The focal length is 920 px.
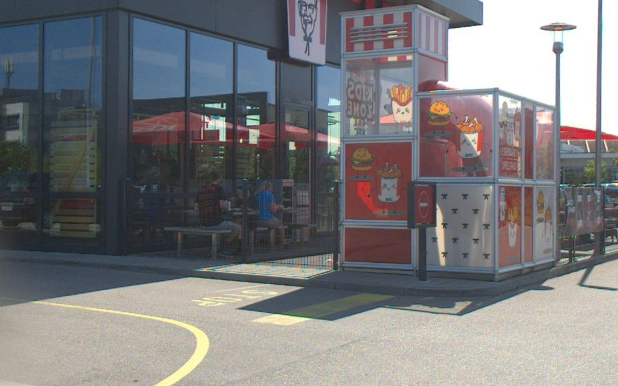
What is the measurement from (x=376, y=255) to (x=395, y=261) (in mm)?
318

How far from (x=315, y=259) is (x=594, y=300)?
17.6 ft

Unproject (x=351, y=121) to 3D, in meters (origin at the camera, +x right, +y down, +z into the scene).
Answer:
(0.63, -1.02, 13.63)

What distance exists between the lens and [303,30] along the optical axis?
20.9m

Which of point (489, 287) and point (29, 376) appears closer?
point (29, 376)

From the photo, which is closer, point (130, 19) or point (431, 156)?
point (431, 156)

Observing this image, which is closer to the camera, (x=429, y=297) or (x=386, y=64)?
(x=429, y=297)

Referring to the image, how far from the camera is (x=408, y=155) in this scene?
1337 cm

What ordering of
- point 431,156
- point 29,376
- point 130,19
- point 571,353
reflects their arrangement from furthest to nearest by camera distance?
point 130,19 > point 431,156 > point 571,353 > point 29,376

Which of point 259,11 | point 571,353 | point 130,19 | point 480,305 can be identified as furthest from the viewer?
point 259,11

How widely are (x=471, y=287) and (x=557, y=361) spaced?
156 inches

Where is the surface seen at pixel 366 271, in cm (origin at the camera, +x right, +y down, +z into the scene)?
(85, 110, 1360)

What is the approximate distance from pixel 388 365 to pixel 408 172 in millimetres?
6171

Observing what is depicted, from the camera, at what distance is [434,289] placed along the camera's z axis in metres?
11.8

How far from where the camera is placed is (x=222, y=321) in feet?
31.0

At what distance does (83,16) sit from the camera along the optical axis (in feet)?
53.5

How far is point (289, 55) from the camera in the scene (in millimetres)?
20481

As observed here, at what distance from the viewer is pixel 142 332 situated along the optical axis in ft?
28.6

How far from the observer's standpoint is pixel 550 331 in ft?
30.5

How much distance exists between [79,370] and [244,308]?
3.25 metres

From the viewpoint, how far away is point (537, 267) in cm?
1416

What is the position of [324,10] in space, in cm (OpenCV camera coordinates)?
(37, -413, 2167)

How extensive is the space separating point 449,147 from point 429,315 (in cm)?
462
